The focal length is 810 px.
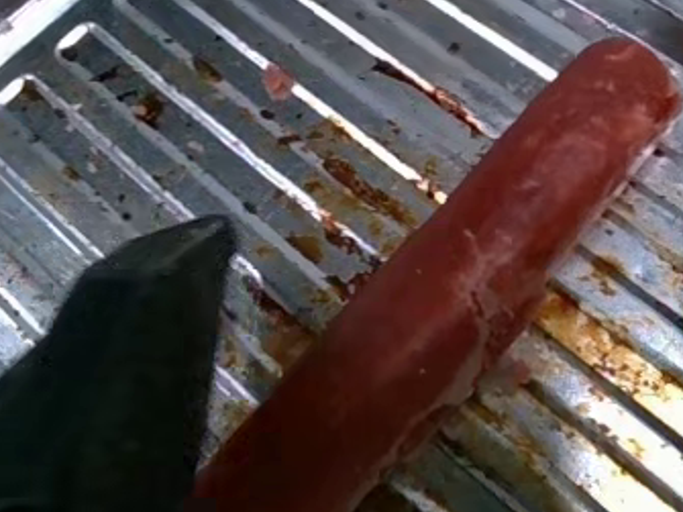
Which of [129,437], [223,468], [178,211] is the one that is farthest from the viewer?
[178,211]

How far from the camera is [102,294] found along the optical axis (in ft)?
0.253

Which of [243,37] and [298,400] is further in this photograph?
[243,37]

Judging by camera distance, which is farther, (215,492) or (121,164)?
(121,164)

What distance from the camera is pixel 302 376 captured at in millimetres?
98

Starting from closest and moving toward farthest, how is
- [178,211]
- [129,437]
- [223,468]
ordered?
[129,437]
[223,468]
[178,211]

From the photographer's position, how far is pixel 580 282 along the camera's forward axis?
0.358 feet

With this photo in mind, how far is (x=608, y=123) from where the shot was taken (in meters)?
0.102

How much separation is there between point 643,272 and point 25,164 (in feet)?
0.315

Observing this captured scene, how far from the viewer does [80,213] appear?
127 mm

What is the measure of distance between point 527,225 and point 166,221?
0.182 feet

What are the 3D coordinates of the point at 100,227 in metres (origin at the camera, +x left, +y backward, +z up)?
(0.036, -0.126, 0.005)

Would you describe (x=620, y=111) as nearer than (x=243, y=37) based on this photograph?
Yes

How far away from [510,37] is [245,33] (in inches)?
1.75

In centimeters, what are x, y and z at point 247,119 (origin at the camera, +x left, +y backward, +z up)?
(1.5, -12.9, 2.2)

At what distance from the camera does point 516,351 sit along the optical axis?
107mm

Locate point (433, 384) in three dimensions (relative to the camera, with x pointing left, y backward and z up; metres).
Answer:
(-0.011, -0.095, -0.015)

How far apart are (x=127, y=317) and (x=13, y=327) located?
56mm

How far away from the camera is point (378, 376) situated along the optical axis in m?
0.094

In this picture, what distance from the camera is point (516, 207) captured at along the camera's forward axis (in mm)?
99

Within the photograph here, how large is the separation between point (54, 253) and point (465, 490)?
69mm

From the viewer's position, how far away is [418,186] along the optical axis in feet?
0.390
